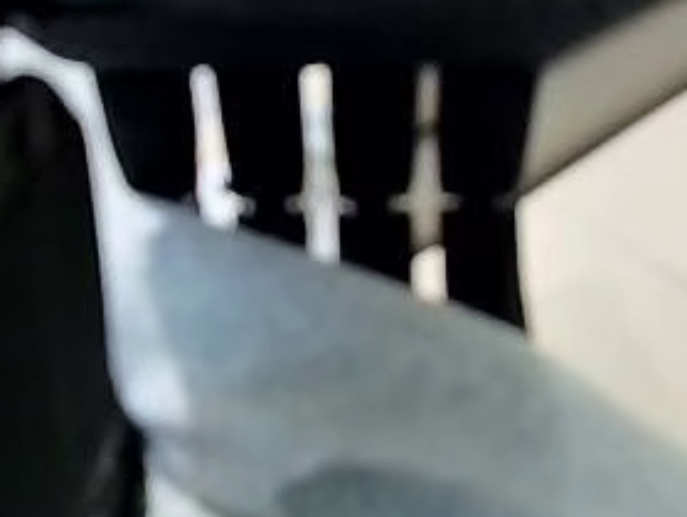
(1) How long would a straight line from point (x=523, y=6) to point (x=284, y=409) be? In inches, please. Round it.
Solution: 2 inches
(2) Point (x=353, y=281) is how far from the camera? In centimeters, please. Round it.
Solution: 10 centimeters
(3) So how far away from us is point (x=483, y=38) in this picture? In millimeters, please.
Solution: 65 millimeters
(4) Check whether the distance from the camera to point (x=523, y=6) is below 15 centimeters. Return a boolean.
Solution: True
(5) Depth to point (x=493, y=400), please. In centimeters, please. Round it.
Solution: 9 centimeters
